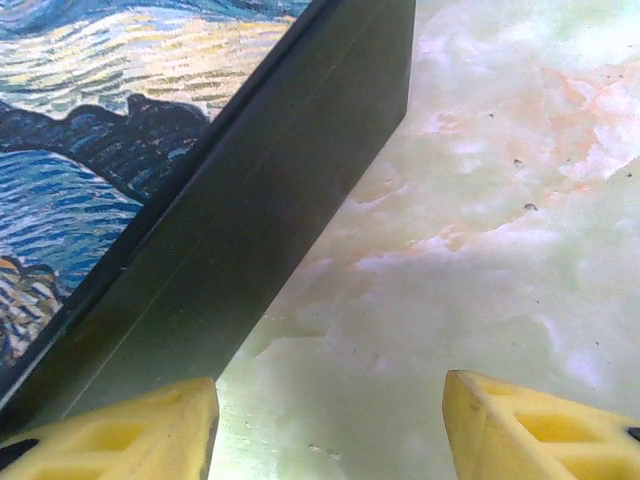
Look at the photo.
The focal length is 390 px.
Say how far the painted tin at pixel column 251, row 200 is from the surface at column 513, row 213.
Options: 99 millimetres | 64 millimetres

99 millimetres

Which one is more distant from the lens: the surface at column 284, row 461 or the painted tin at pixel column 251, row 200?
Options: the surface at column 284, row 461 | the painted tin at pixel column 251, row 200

the surface at column 284, row 461

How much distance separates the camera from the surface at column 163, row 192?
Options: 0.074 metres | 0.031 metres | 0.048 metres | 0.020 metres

0.074 metres

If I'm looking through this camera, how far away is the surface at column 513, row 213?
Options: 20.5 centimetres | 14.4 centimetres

14.4 centimetres

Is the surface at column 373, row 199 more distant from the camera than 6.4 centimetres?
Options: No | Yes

Yes

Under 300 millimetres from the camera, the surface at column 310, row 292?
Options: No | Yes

Yes

